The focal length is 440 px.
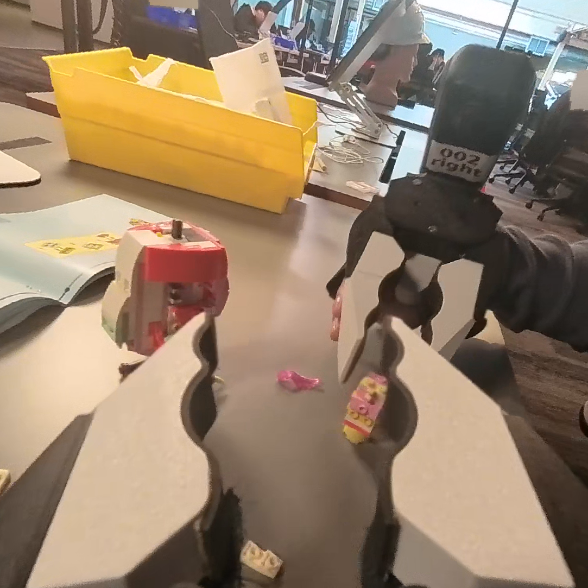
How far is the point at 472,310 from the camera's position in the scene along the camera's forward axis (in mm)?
249

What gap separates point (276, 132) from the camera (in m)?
0.51

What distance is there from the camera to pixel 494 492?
2.75 inches

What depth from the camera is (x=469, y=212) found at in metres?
0.29

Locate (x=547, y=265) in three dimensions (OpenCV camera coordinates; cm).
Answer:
(20.3, -1.8, 35.2)

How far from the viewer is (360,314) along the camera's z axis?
247 millimetres

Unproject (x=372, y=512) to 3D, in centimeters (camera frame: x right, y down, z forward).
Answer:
(3.9, 10.8, 19.8)

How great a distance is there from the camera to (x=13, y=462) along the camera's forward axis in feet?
0.60

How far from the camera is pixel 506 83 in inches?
9.07

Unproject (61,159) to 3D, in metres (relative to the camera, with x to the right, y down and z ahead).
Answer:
(-0.275, -0.150, 0.561)

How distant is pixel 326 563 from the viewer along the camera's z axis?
16.9 cm

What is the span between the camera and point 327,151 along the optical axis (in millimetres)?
959
